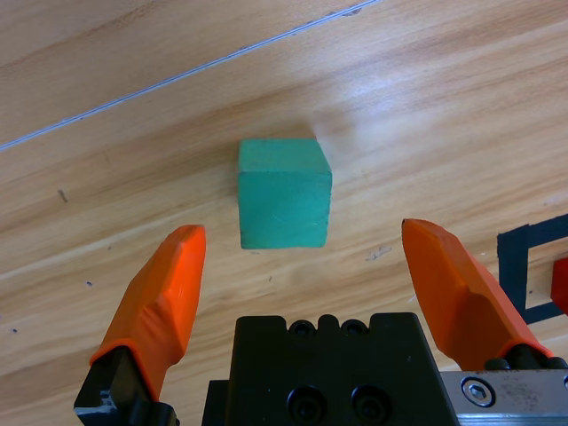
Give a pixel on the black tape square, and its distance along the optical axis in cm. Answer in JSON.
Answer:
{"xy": [524, 267], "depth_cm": 24.0}

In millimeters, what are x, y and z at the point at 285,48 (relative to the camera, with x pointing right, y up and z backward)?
(1, 76, -158)

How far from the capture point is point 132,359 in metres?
0.083

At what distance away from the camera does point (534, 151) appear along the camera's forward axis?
19.4cm

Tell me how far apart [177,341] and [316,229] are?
3.16 inches

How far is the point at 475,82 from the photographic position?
172mm

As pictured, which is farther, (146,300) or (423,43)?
(423,43)

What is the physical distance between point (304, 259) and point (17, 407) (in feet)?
0.877

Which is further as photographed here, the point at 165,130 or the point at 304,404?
the point at 165,130

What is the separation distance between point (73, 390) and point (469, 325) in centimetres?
30.1

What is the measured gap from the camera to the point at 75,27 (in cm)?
14.7

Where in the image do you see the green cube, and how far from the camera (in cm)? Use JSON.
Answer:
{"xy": [284, 192], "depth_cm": 15.0}

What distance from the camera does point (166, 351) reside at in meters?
0.100

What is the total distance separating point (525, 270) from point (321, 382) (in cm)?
24.0

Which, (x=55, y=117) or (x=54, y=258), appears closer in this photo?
(x=55, y=117)

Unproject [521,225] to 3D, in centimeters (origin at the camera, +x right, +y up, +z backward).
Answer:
(15.2, -0.6, -22.1)

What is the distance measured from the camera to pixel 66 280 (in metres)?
0.217

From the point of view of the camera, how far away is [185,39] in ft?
0.501

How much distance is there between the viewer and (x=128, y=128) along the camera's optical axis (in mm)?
171
